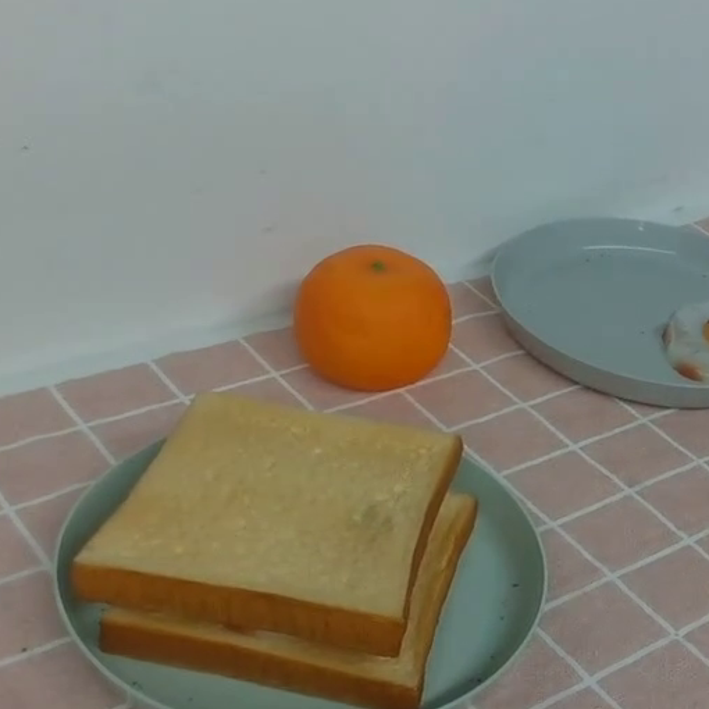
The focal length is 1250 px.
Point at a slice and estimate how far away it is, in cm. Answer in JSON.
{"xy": [263, 537], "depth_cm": 46.4}
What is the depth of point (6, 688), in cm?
45.2
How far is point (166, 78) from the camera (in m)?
0.559
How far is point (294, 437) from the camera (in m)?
0.519
